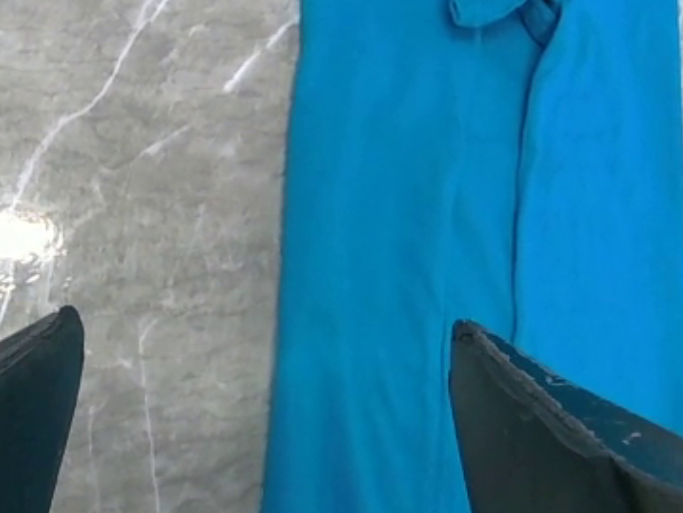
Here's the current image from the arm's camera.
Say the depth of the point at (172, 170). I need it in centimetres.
30.5
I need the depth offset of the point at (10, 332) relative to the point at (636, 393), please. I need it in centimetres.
-11.0
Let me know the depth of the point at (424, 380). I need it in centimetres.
34.1
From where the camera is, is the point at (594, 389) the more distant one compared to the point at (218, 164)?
Yes.
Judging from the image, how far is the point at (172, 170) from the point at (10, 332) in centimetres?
9.0
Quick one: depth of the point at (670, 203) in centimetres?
40.4
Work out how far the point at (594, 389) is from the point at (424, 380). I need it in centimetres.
9.5
